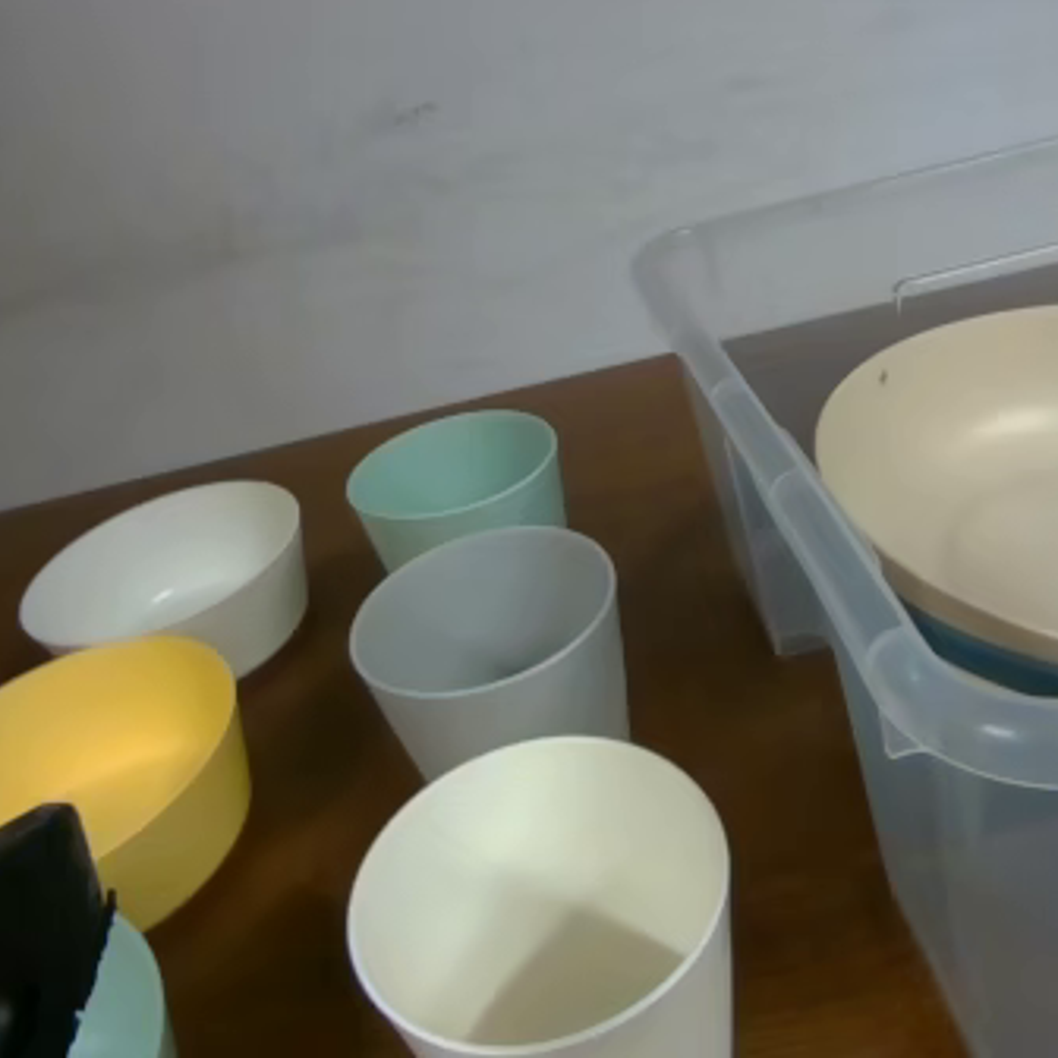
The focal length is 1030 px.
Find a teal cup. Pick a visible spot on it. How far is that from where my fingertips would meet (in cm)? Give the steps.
Where the fingertips would meet: pixel (588, 855), depth ≈ 9.5 cm
Teal cup: pixel (458, 477), depth ≈ 39.9 cm
Forward = object depth - fingertip depth = 39.9 - 9.5 = 30.4 cm
Right of the fingertips ≈ -5.4 cm
Down from the fingertips ≈ -4.0 cm
Total distance = √(forward² + right² + down²) = √(30.4² + (-5.4)² + (-4.0)²) = 31.1 cm
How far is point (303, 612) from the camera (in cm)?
45.7
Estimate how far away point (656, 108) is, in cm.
56.3
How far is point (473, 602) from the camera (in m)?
0.326
